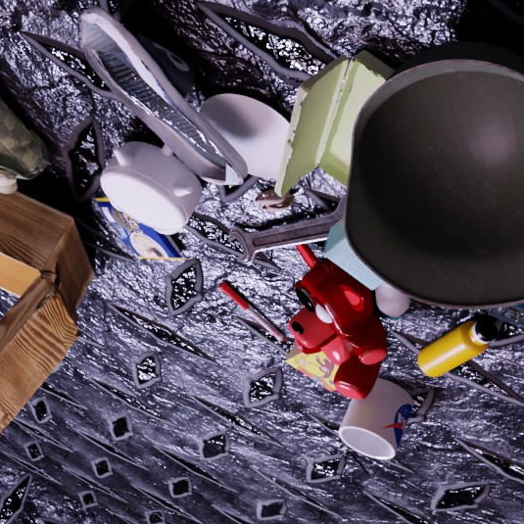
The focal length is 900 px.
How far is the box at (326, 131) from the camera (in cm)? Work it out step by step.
Edges: (343, 57), (287, 194)
True span ≈ 15.3 cm
Apparent span = √((343 − 287)² + (194 − 57)²) = 148 px
Depth = focal length × true span / apparent span = 900 × 15.3 / 148 = 93.0 cm
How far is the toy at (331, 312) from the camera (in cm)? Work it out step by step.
Edges: (299, 246), (365, 397)
True span ≈ 21.7 cm
Apparent span = √((365 − 299)² + (397 − 246)²) = 165 px
Depth = focal length × true span / apparent span = 900 × 21.7 / 165 = 118.4 cm
